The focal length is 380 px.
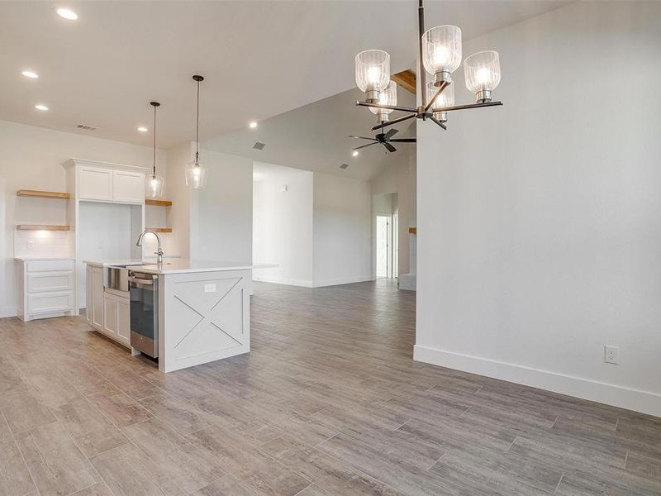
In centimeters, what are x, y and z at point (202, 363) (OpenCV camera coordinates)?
(-123, 111, 368)

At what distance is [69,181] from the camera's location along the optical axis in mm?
6286

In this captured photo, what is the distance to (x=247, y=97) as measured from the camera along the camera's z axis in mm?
4884

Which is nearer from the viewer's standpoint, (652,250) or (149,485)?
(149,485)

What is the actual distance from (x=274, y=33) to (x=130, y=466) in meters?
3.35

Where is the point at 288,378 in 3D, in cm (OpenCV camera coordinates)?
(-36, 114, 330)

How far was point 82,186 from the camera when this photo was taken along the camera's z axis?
19.9 ft

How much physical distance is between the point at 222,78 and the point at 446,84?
3.14m

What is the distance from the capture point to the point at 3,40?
355 centimetres

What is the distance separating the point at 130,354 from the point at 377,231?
888 centimetres

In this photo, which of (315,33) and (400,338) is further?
(400,338)

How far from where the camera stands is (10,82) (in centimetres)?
447

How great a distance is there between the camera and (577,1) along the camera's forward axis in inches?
108

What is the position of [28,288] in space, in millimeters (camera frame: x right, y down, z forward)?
(-4329, 588, 5595)

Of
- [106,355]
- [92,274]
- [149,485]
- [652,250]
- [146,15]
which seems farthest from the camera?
[92,274]

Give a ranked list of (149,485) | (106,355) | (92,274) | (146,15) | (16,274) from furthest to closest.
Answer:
(16,274), (92,274), (106,355), (146,15), (149,485)

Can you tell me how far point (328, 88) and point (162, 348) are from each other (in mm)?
3358

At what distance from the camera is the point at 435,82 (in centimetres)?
202

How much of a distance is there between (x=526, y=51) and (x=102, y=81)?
14.5 ft

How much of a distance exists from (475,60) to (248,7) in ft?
6.03

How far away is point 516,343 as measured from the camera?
3080 millimetres

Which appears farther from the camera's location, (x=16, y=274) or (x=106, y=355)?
(x=16, y=274)

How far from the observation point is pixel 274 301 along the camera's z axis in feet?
24.5
